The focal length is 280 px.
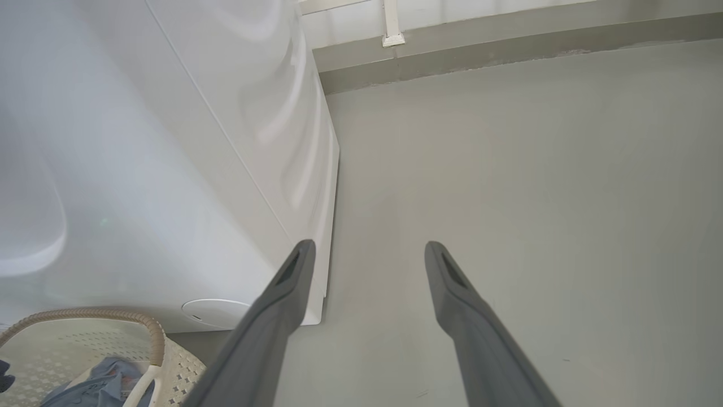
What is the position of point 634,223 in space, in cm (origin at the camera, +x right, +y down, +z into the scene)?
(41.8, 2.8, 40.4)

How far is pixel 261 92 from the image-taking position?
10.94 inches

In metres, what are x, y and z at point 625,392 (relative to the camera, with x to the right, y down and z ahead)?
(0.286, 0.201, 0.279)

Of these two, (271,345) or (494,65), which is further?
(494,65)

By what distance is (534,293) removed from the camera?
369 millimetres

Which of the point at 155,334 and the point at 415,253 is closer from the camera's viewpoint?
the point at 155,334

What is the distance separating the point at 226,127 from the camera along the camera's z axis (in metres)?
0.21

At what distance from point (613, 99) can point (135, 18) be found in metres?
0.86

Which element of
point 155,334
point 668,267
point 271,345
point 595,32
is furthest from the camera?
point 595,32

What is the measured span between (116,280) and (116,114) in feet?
0.74

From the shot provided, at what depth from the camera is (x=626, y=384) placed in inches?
11.14

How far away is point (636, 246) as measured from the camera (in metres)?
0.38

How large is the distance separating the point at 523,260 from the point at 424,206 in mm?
179

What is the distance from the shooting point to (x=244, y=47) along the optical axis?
25.1 centimetres

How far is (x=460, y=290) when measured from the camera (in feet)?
0.26

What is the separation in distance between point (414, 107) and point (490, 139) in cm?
23.2

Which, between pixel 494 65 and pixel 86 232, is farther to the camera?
pixel 494 65

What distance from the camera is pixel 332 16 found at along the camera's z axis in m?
0.84

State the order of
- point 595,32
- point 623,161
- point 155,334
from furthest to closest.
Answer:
point 595,32, point 623,161, point 155,334

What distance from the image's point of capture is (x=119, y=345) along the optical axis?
36.9 cm

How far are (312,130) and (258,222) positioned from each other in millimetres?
243

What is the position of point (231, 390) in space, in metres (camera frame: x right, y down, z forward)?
(-0.025, 0.037, 0.054)

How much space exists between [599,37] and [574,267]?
75.4 centimetres
